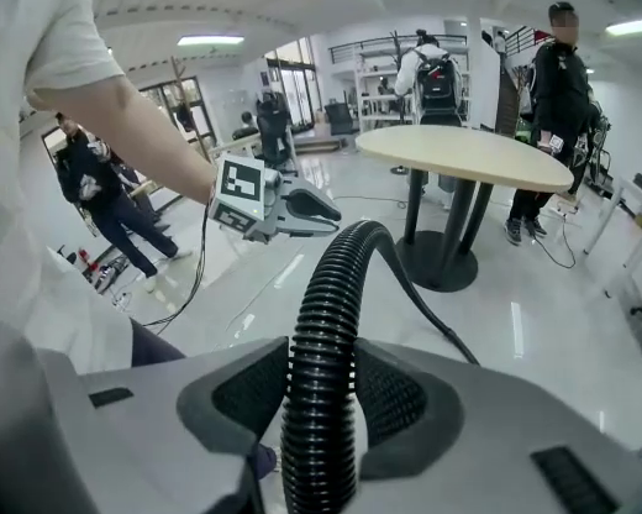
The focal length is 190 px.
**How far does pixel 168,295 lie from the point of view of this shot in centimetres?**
Looks like 140 centimeters.

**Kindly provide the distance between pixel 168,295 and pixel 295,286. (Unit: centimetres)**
123 centimeters or so.

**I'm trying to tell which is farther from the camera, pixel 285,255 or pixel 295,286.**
It's pixel 285,255.

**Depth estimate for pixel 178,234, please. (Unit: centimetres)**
224 centimeters.

